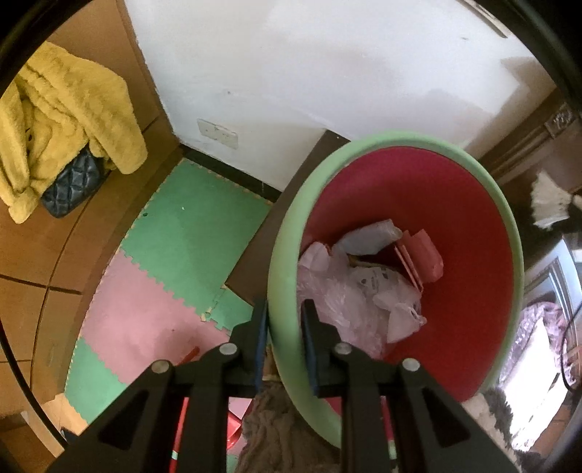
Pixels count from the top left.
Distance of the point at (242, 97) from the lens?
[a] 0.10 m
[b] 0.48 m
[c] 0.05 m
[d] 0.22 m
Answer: b
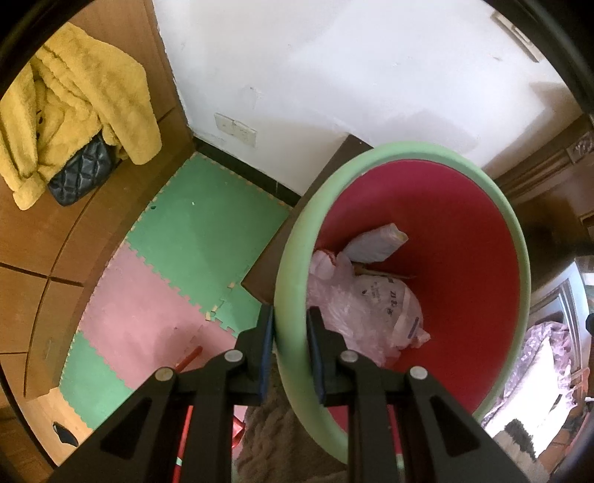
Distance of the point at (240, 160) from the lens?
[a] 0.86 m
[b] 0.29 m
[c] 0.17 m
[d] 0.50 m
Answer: a
